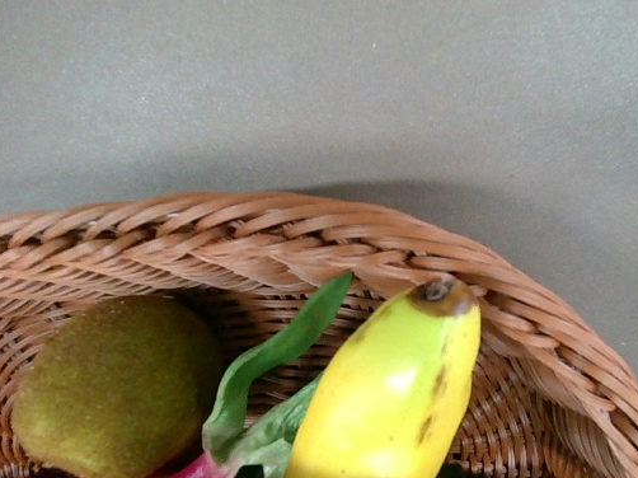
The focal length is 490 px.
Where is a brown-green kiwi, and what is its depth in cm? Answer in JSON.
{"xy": [116, 393], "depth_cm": 15.2}
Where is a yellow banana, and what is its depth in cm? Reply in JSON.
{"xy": [381, 422], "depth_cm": 10.9}
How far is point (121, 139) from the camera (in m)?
0.190
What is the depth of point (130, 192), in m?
0.197
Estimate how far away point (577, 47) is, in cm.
16.0
